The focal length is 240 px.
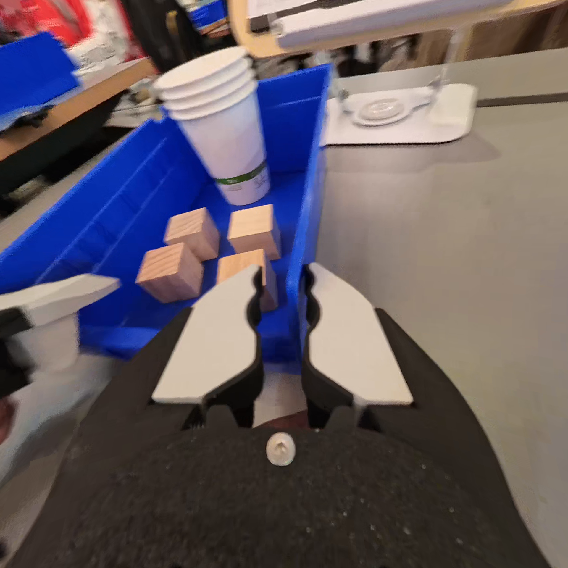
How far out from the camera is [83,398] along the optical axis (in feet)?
0.66

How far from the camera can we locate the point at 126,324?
0.766 ft

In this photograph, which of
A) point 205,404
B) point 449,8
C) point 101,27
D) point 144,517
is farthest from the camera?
point 101,27

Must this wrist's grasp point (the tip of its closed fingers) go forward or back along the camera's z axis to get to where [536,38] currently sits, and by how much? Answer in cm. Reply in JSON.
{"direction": "forward", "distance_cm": 79.1}

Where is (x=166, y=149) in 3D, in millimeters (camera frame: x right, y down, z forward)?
(-146, -168, 297)

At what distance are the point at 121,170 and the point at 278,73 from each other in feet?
11.93

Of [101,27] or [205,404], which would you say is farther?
[101,27]

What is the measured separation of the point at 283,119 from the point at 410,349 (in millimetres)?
303

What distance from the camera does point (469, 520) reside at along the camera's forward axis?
0.133 ft

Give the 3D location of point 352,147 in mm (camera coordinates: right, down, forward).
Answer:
(97, -193, 336)

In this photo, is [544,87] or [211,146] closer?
[211,146]

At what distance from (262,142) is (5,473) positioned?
14.40 inches

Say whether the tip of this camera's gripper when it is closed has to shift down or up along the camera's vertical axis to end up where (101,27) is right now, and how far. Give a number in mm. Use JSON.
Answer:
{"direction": "up", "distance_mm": 854}

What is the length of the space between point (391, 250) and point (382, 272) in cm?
2.7

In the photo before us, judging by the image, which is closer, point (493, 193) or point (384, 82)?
point (493, 193)

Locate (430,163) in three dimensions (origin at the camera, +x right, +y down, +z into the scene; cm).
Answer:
(17.1, -14.1, 27.7)

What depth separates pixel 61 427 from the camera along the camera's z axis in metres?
0.19

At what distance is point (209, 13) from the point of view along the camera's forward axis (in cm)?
210.6

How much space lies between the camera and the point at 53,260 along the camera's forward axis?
190 mm

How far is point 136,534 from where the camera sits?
0.04 m

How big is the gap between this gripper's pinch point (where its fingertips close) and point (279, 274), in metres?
0.08

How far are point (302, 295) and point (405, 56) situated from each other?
3601 millimetres

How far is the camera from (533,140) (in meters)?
0.26

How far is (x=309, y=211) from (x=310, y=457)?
0.363 feet

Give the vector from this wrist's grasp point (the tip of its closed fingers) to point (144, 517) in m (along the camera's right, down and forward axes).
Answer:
(-0.023, 0.049, -0.103)

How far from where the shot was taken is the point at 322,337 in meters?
0.08

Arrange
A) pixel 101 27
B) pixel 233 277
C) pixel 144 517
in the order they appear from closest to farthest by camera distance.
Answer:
pixel 144 517
pixel 233 277
pixel 101 27
